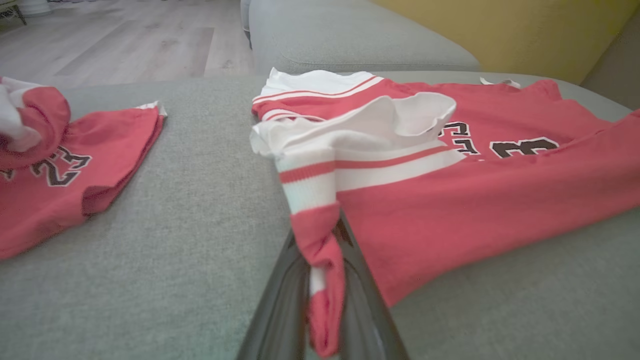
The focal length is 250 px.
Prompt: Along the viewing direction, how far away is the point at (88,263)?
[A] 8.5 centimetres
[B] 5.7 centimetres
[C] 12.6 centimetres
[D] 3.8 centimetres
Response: C

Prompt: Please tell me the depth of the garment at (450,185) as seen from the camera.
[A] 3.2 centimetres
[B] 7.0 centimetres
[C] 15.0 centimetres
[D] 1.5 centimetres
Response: C

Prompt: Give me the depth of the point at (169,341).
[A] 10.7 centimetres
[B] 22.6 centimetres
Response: A

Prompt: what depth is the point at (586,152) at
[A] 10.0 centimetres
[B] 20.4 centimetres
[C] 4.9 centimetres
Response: B

